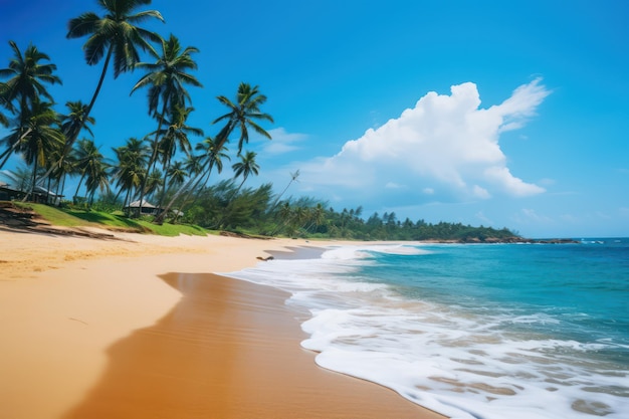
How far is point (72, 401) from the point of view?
2332 millimetres

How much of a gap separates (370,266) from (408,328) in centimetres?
1385

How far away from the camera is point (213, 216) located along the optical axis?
172 ft

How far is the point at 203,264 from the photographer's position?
12758 millimetres

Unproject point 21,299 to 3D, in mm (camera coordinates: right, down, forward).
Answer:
(-4229, 1306, 4555)

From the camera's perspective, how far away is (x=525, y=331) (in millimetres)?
6039

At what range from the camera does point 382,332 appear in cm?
533

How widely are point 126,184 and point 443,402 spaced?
145 ft

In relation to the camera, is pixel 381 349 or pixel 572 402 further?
pixel 381 349

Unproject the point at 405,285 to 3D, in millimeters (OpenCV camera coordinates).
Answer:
(3347, 2810, 11609)

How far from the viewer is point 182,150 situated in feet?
109

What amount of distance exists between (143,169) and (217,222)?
13.3 metres

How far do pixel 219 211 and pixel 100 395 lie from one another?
51109 millimetres

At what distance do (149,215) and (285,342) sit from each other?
45942mm

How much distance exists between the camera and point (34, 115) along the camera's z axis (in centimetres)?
2431

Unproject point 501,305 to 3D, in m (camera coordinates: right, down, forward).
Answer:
(5.19, 2.67, 8.73)

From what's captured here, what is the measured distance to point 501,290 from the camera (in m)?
11.8

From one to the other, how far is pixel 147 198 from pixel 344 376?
216ft

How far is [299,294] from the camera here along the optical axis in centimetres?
835

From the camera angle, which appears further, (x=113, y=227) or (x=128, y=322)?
(x=113, y=227)

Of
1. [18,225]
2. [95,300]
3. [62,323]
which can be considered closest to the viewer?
[62,323]

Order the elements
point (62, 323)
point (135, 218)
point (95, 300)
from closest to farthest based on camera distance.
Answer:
point (62, 323) → point (95, 300) → point (135, 218)

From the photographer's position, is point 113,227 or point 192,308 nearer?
point 192,308
